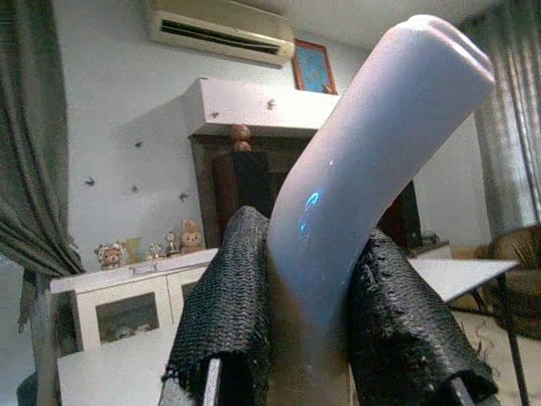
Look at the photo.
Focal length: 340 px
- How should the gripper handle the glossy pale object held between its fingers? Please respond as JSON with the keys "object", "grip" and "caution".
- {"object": "glossy pale curved object", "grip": "Hold it from both sides with even, moderate pressure.", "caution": "Move slowly, as the smooth surface may slip."}
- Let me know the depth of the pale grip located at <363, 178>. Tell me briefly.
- The camera is 6.9cm from the pale grip located at <363, 178>.
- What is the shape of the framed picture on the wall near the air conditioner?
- Rectangular
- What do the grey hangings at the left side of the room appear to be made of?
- Fabric
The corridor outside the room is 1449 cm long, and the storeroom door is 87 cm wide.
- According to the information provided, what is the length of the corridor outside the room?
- 1449 cm
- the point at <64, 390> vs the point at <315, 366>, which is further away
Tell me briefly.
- I think the point at <64, 390>.
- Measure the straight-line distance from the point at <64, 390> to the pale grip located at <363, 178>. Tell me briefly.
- Looks like 101.1cm.
